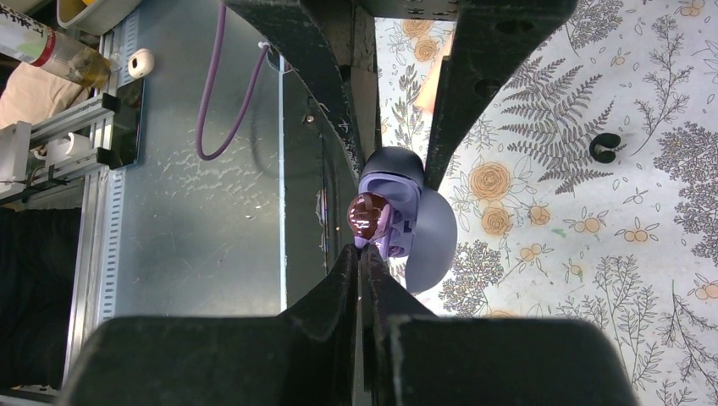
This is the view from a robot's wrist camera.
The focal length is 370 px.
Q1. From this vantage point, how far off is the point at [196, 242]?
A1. 530 mm

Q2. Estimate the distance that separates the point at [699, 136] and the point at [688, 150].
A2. 14 mm

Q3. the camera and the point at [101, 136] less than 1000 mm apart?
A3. Yes

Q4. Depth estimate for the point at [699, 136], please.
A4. 303 mm

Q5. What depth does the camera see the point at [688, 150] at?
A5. 304 mm

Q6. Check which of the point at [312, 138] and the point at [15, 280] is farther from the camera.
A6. The point at [15, 280]

